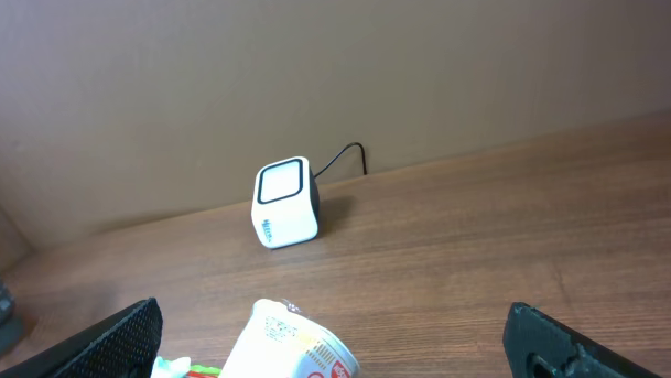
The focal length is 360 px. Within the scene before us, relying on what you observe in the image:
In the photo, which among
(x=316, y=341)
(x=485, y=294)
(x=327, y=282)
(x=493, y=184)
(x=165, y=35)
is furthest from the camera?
(x=165, y=35)

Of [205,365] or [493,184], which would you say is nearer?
[205,365]

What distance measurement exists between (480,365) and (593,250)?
0.163m

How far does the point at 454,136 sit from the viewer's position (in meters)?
0.586

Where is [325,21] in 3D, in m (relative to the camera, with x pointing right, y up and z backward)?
(-0.015, 0.251, -0.533)

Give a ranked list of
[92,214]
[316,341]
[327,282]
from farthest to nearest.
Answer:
1. [92,214]
2. [327,282]
3. [316,341]

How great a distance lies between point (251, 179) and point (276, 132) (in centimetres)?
11.5

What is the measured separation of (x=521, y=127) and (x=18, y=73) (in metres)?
0.912

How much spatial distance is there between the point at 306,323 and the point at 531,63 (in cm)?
49.0

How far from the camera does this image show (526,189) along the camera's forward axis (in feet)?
1.484

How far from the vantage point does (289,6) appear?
53.1 cm

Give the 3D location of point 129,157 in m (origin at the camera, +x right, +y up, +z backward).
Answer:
(-0.420, 0.065, -0.722)

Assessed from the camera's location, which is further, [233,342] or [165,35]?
[165,35]

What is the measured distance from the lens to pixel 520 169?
50.0 cm

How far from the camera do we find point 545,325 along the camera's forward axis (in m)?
0.078

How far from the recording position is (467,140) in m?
0.587

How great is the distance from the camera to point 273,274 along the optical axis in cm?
46.1

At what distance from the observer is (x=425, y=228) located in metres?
0.446

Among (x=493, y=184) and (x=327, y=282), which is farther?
(x=493, y=184)

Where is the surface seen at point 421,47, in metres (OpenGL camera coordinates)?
(0.127, 0.209, -0.529)

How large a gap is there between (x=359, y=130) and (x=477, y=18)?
0.239m

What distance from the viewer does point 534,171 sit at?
482 millimetres

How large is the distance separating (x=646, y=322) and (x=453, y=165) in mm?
339
